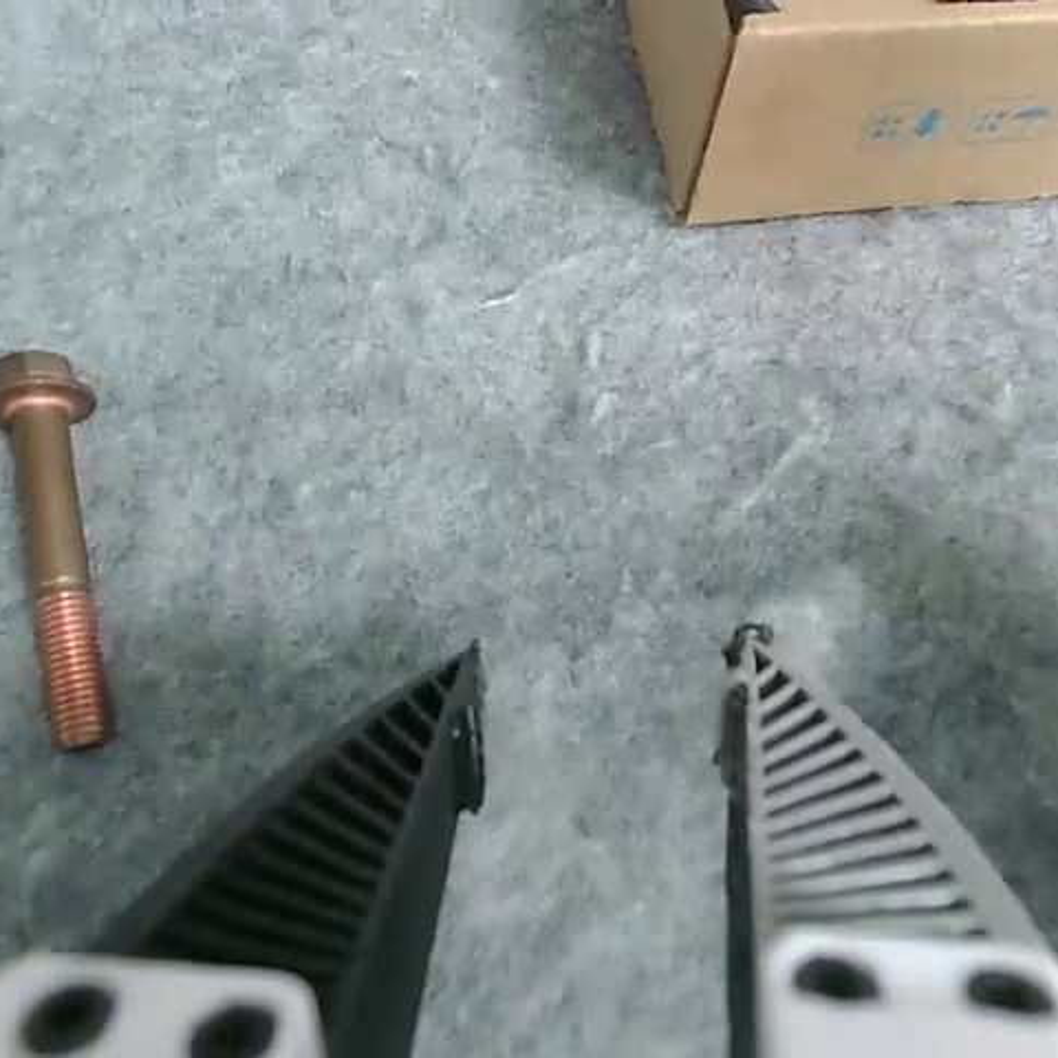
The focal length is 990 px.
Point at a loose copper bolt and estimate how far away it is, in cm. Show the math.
Position in the image: (45, 554)
Edge pixels: (34, 350), (55, 744)
Size in the image = sqrt((55 - 34)**2 + (744 - 350)**2) = 395 px
Real size ~ 7.3 cm
Distance from the camera = focal length * real size / size in the image = 990 * 7.3 / 395 = 18.3 cm
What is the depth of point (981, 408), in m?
0.21
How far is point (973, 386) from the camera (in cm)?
21.0
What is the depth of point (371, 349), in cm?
20.7
